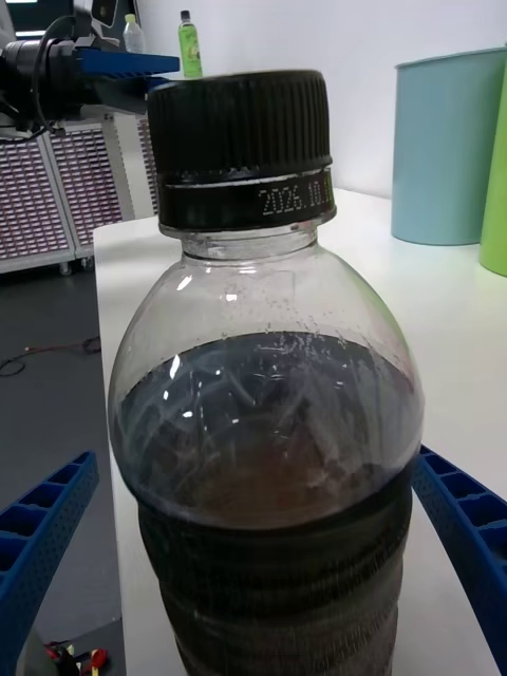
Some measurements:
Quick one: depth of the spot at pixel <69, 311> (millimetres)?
2724 millimetres.
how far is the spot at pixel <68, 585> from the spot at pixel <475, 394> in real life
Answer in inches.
42.9 inches.
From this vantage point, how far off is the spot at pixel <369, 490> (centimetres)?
7.3 centimetres.
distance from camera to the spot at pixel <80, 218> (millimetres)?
3352 millimetres.
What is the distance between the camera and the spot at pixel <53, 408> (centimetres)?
175.0 centimetres.
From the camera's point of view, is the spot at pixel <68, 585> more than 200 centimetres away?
No.
